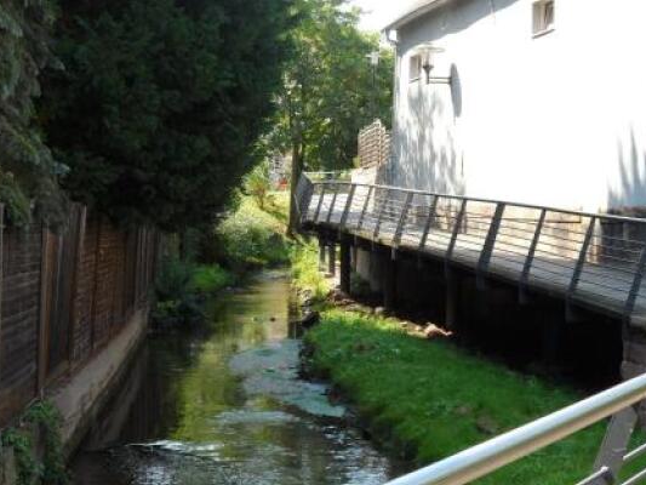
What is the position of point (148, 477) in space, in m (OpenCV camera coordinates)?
(-1.78, 2.39, 9.85)

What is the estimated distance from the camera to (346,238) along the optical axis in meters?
23.6

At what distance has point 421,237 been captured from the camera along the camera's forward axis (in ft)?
62.5

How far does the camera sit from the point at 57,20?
1209 cm

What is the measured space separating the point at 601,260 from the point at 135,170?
7587 millimetres

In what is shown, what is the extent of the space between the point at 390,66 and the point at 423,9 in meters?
22.5

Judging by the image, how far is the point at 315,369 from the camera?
1642 centimetres

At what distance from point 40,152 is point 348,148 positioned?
134 ft

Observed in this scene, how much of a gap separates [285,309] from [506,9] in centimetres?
1074

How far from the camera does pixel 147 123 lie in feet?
38.9

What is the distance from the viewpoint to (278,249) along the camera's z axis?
45.3 meters

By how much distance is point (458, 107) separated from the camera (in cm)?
2220

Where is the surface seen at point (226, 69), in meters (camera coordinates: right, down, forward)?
(-1.33, -2.37, 13.25)

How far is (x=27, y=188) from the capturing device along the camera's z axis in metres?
8.72

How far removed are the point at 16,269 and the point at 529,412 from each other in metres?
5.80

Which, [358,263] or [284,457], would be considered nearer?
[284,457]

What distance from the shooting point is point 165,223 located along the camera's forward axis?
15.1 meters

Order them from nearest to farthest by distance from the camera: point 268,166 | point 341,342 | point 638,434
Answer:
point 638,434 → point 341,342 → point 268,166

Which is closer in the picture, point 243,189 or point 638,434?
point 638,434

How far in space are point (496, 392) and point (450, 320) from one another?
5.65 m

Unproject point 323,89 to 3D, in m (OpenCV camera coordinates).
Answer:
(0.00, -6.68, 42.20)

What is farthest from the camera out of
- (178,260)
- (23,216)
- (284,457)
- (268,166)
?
(268,166)

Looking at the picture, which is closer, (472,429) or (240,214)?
(472,429)
